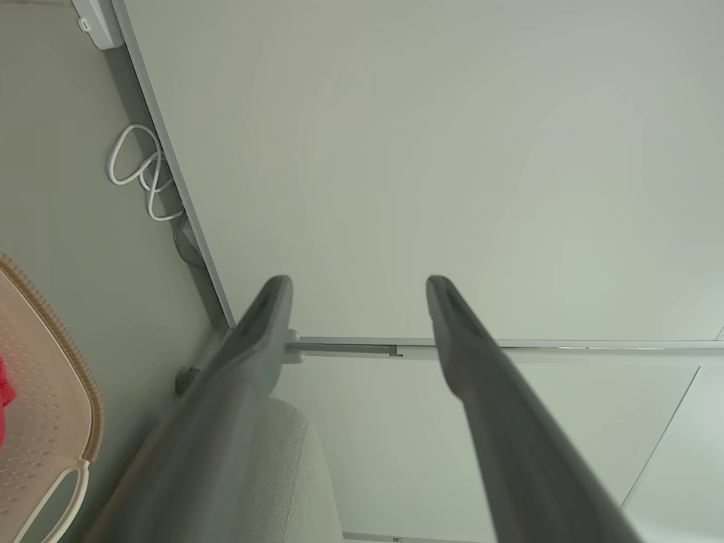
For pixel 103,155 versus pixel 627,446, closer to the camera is pixel 103,155.
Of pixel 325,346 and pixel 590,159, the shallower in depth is pixel 590,159.
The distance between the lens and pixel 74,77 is 22.9 in.
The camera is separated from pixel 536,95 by 23.2 in.
